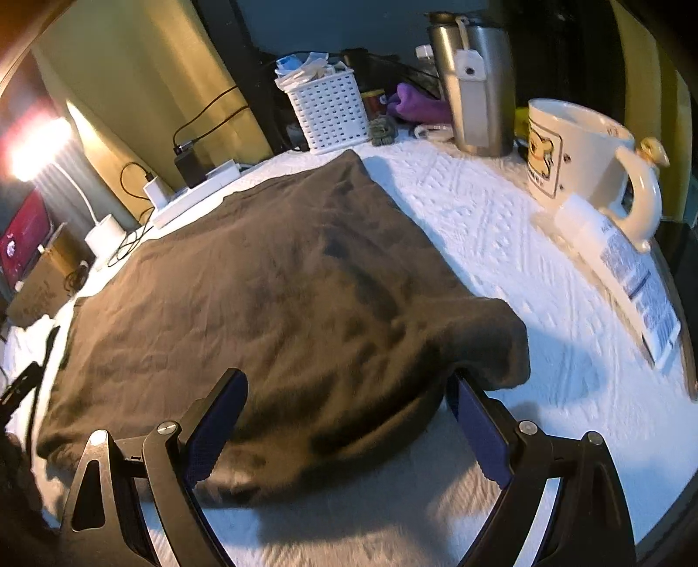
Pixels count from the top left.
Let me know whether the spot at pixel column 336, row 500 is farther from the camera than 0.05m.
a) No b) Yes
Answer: b)
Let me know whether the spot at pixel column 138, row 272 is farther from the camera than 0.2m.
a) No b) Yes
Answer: b)
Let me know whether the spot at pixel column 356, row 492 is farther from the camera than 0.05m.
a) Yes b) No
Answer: a)
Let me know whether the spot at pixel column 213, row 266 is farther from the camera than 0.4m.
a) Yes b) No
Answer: b)
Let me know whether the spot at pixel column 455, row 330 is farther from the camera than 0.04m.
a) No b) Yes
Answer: b)
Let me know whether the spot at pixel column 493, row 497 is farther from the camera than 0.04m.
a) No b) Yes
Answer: b)
